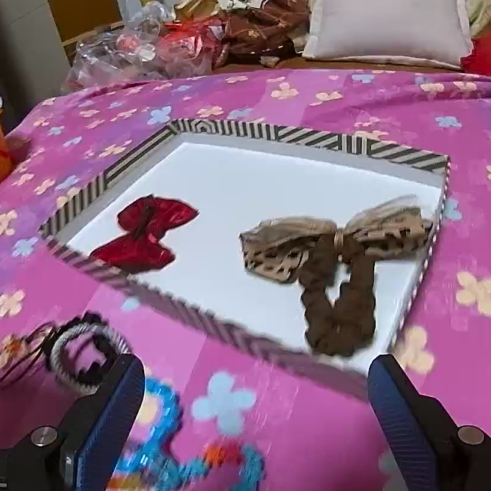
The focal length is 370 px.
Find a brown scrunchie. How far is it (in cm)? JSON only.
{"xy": [342, 327], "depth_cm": 21.3}
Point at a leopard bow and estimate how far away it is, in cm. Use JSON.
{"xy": [392, 229], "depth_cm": 23.6}
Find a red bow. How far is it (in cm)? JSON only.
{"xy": [148, 219], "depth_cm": 32.2}
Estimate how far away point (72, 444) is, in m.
0.07
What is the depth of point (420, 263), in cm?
24.3
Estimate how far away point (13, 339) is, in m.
0.27
